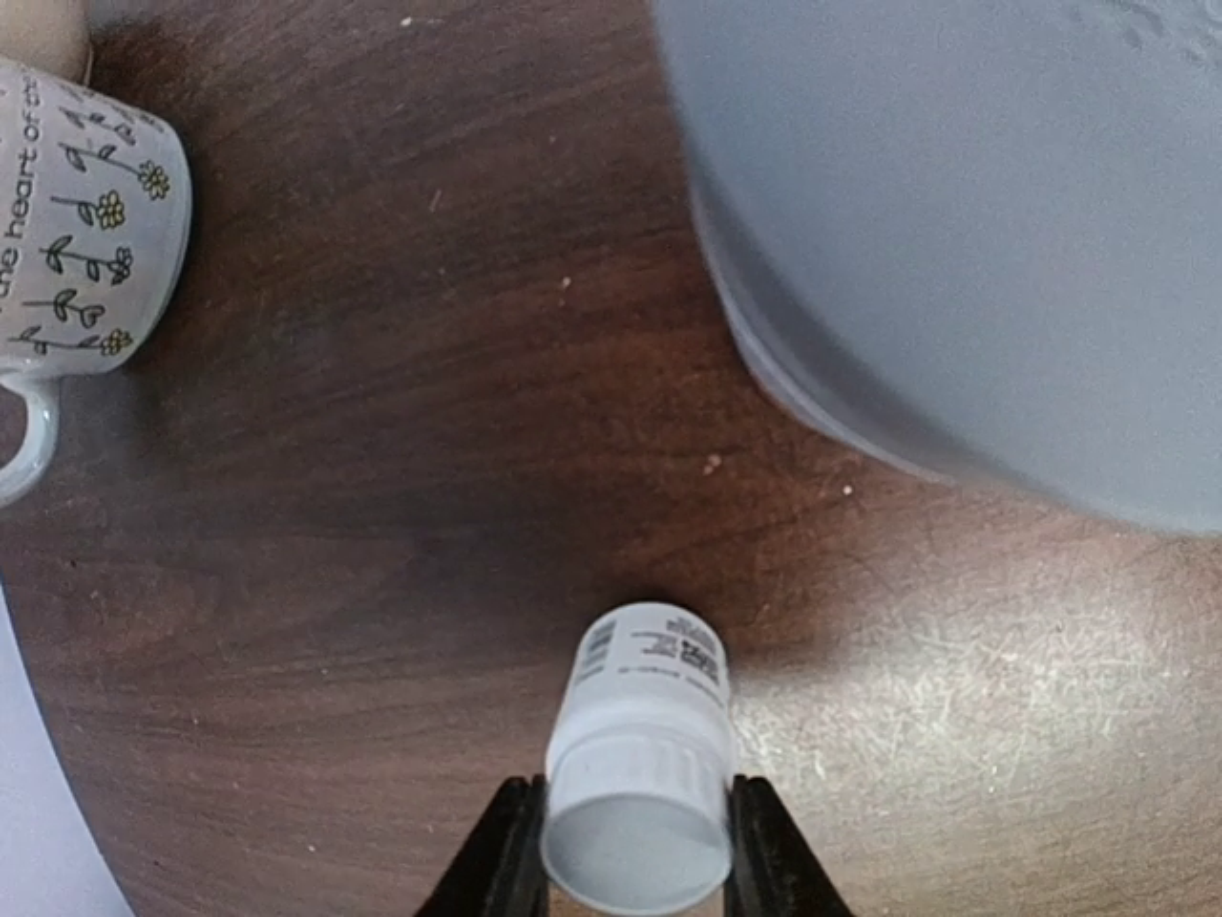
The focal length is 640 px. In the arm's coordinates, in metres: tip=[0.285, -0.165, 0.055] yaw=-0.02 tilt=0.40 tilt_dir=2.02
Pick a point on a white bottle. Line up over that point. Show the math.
White bottle: pixel (642, 740)
Where the gripper would land: (635, 811)
Gap right in the image: about 0.002 m
Gap up in the image: about 0.016 m
Image right, in the arm's axes = (cos(yaw), sin(yaw)) = (cos(-0.02), sin(-0.02)) = (1.000, -0.020)
Image up, in the arm's axes = (-sin(yaw), cos(yaw)) = (0.020, 1.000)
Move = gap right * image right + gap up * image up = 0.002 * (1.000, -0.020) + 0.016 * (0.020, 1.000) = (0.002, 0.016) m
New position = tip + move = (0.285, -0.165) + (0.002, 0.016) = (0.287, -0.149) m
Distance to move = sqrt(0.002^2 + 0.016^2) = 0.016 m
Lined up already (within 0.02 m)? 0.016 < 0.02, so yes
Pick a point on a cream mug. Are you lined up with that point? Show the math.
Cream mug: pixel (100, 310)
Where the gripper would land: (635, 811)
Gap right in the image: about -0.151 m
Gap up in the image: about 0.096 m
Image right, in the arm's axes = (cos(yaw), sin(yaw)) = (cos(-0.02), sin(-0.02)) = (1.000, -0.020)
Image up, in the arm's axes = (-sin(yaw), cos(yaw)) = (0.020, 1.000)
Move = gap right * image right + gap up * image up = -0.151 * (1.000, -0.020) + 0.096 * (0.020, 1.000) = (-0.149, 0.099) m
New position = tip + move = (0.285, -0.165) + (-0.149, 0.099) = (0.136, -0.066) m
Distance to move = sqrt((-0.149)^2 + 0.099^2) = 0.179 m
Lined up (within 0.02 m)? 0.179 >= 0.02, so no
